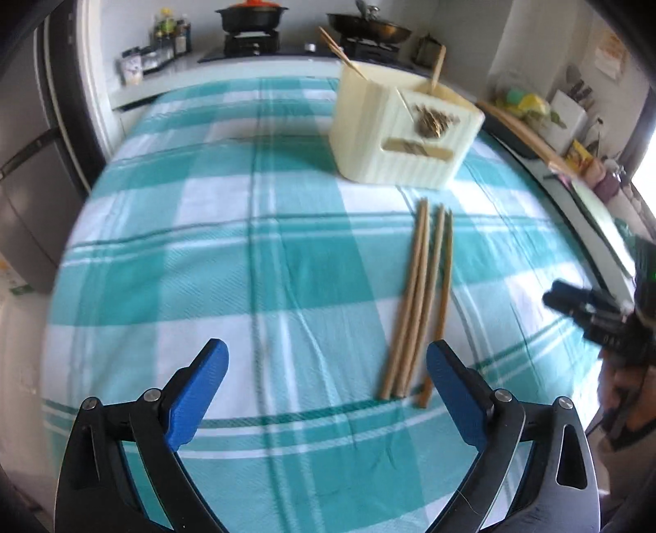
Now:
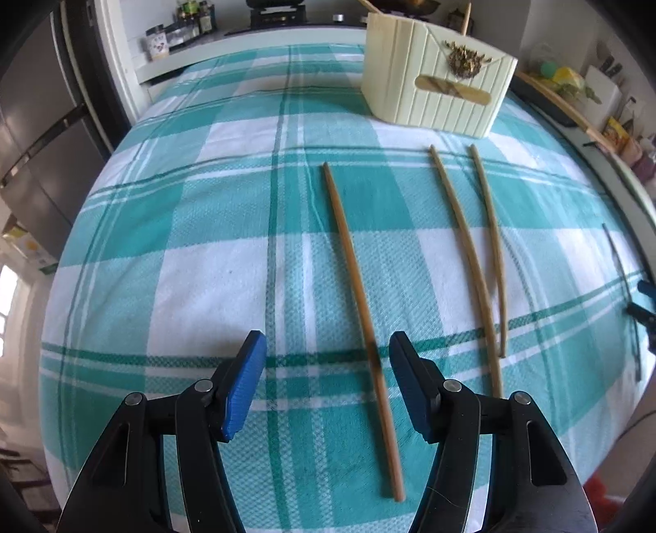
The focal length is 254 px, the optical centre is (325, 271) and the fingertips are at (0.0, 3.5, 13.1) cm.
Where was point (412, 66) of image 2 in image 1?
[380, 131]
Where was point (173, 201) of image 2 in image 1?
[158, 271]
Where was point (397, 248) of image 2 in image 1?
[360, 320]
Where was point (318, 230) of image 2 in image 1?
[292, 306]
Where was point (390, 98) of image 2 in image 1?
[357, 160]
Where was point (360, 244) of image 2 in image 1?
[328, 319]
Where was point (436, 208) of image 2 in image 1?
[393, 277]
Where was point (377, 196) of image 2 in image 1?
[342, 269]
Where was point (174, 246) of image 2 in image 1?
[166, 319]
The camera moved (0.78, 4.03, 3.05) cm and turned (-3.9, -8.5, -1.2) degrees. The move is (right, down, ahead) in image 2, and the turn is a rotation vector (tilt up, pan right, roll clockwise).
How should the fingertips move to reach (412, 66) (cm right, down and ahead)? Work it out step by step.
In image 1: (380, 131)
Lens distortion: too large to triangulate
Depth by eye ≈ 17.2 cm
Right of the camera ≈ 8.3 cm
Down from the camera ≈ -19.6 cm
From the fingertips = (right, down, depth) - fingertips = (8.3, -19.6, 17.2) - (0.0, 3.5, 13.1) = (8.3, -23.1, 4.1) cm
Between the fingers? no
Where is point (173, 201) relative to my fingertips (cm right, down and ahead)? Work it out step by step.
In image 1: (158, 271)
Lens distortion: too large to triangulate
Depth by eye ≈ 17.6 cm
Right of the camera ≈ -12.5 cm
Down from the camera ≈ -5.8 cm
From the fingertips = (right, down, depth) - fingertips = (-12.5, -5.8, 17.6) - (0.0, 3.5, 13.1) = (-12.5, -9.3, 4.5) cm
Between the fingers? no
